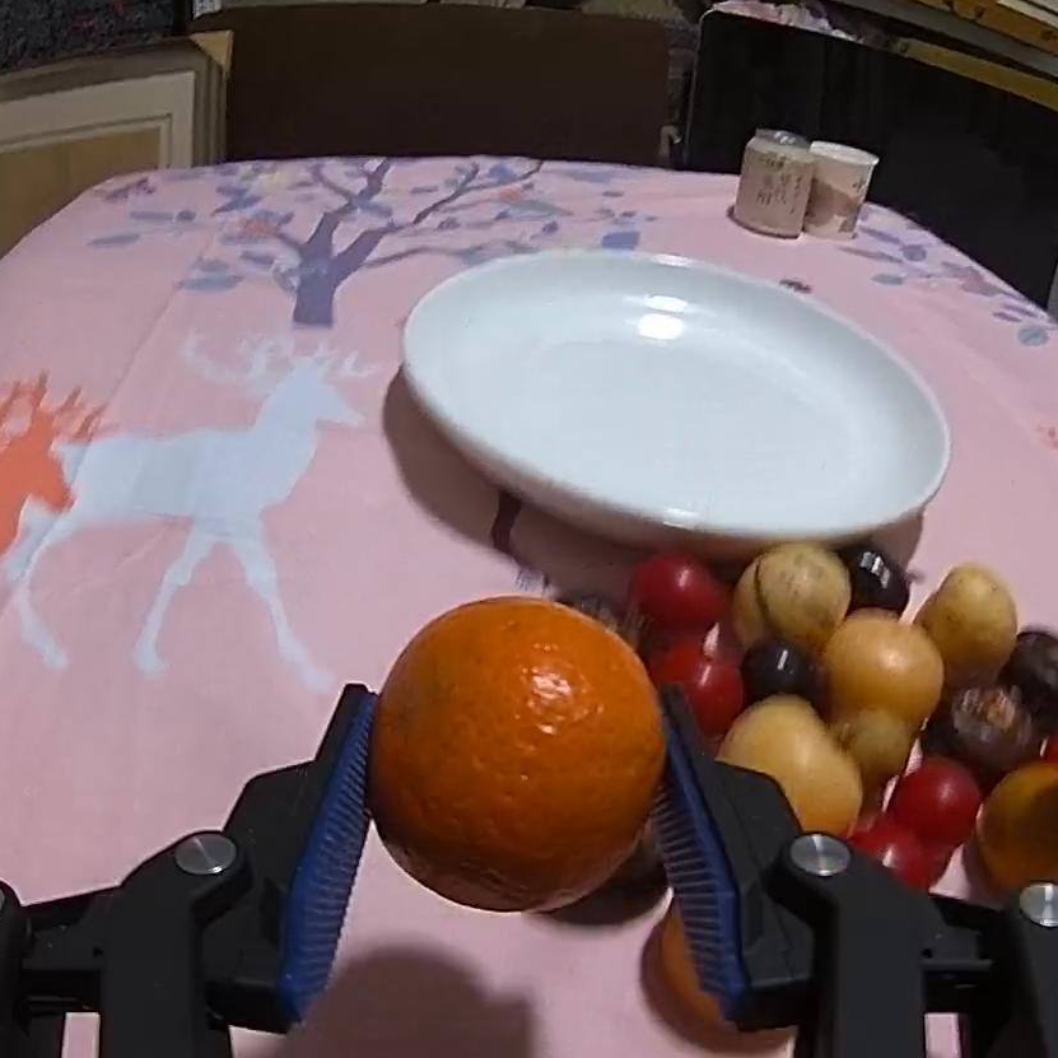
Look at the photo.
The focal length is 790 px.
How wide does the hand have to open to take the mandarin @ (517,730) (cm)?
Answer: My estimate is 3.9cm.
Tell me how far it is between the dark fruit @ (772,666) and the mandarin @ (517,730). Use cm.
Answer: About 15.0cm, straight-line.
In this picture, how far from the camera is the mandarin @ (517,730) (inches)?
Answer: Somewhere near 3.6in.
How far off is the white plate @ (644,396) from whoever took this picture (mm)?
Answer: Somewhere near 373mm.
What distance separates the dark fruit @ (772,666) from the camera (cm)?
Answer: I'd say 22.0cm.
